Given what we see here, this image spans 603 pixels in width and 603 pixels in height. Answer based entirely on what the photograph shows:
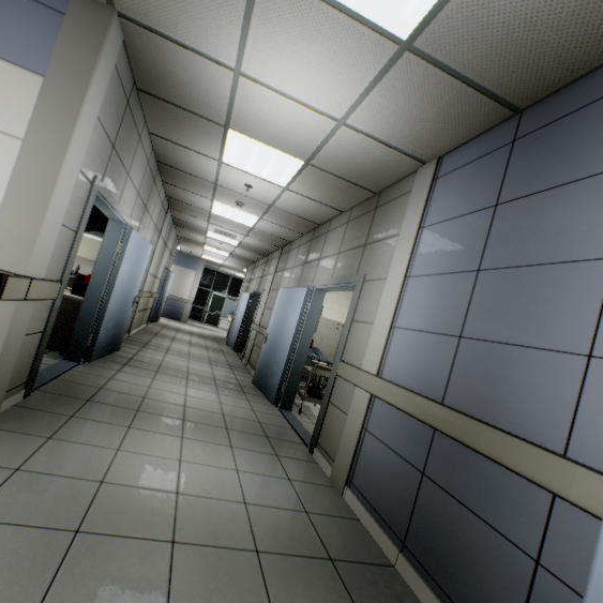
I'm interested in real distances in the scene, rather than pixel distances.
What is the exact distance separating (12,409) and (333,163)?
397 cm

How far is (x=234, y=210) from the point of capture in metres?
7.02

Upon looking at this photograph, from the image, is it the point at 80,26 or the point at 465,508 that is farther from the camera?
the point at 80,26

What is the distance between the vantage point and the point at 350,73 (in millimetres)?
2623

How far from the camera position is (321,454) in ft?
12.3

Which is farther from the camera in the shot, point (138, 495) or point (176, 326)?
point (176, 326)

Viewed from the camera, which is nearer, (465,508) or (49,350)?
(465,508)

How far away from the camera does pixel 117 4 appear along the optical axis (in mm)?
2568

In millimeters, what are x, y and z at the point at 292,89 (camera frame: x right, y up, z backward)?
(-81, 1805, -2966)

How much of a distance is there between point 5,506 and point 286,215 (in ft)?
18.1

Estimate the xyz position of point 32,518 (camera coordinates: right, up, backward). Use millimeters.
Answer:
(-1412, -1140, -1709)

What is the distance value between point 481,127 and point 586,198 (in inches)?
47.9

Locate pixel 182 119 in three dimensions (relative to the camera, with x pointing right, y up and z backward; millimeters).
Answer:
(-1388, 2109, -3971)

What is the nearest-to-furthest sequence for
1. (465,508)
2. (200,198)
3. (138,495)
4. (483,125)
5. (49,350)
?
(465,508) → (138,495) → (483,125) → (49,350) → (200,198)

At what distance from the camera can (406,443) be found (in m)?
2.60

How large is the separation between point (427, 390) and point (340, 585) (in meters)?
1.36

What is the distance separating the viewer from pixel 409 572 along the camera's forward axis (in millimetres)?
2181

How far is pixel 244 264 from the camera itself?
46.9ft

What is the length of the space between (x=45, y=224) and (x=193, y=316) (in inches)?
711

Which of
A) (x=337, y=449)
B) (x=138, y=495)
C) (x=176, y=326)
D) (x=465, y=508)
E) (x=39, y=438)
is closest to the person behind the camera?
(x=465, y=508)

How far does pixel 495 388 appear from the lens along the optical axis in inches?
81.3

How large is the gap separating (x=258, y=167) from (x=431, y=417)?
3781 millimetres

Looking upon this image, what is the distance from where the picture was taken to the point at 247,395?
5.81m
